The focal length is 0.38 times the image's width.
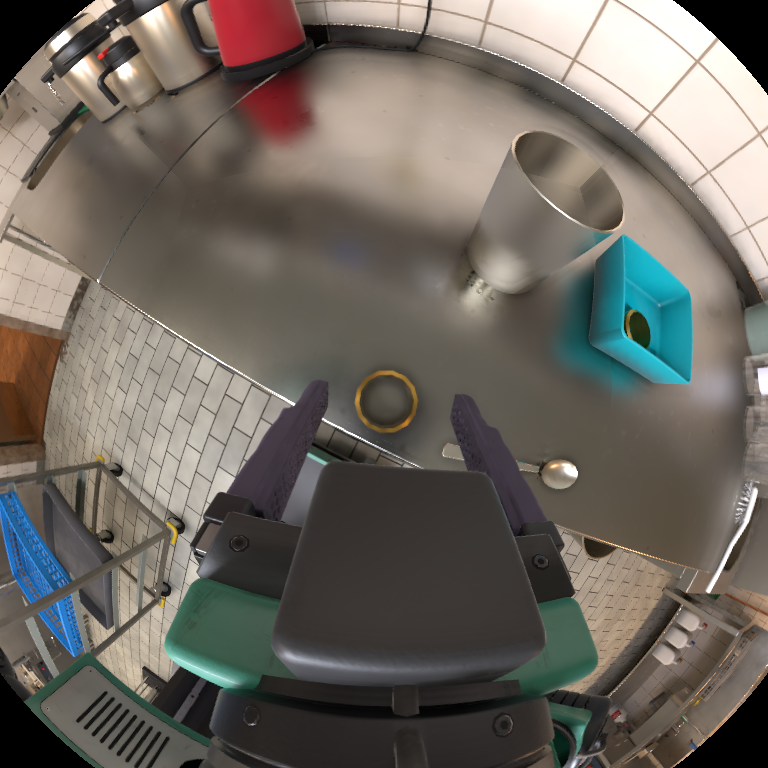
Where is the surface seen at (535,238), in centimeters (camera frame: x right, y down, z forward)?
(9.3, -9.0, 14.6)

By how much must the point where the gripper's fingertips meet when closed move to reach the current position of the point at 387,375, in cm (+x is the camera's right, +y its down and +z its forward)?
(-0.1, -1.6, 3.7)

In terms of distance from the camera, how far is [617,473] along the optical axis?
22.6 cm

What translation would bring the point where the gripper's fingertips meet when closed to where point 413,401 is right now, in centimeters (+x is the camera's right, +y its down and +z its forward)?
(1.7, 0.3, 3.3)

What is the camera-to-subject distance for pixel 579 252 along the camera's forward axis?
0.14 m

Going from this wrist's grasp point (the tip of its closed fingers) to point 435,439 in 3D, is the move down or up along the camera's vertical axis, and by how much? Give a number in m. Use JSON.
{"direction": "down", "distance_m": 0.035}

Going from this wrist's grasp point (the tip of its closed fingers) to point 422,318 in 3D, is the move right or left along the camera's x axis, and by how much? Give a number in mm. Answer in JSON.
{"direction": "right", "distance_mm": 27}

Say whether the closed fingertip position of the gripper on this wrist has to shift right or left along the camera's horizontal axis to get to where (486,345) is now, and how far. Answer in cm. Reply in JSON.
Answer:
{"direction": "right", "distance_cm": 8.2}

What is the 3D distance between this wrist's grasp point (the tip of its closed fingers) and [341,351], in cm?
8.0

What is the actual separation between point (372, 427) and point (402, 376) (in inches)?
1.62

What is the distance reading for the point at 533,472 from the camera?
22.5 cm

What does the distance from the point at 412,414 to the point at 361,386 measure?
0.04 m

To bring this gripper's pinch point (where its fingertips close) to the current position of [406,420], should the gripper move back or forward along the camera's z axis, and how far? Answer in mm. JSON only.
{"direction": "forward", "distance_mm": 30}

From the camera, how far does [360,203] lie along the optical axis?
0.781 ft

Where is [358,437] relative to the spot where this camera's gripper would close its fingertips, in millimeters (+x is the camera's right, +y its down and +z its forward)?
(-24, 33, 56)

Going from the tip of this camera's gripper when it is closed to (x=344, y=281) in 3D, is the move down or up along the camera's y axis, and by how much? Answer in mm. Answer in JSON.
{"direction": "up", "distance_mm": 96}

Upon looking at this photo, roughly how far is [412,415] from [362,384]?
4.1 centimetres

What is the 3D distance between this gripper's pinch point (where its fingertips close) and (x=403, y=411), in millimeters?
60

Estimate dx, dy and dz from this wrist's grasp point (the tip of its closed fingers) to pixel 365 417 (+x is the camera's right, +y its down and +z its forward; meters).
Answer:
(-0.017, 0.014, 0.035)

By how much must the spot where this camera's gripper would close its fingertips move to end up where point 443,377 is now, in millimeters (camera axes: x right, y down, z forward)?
(44, -15, 60)
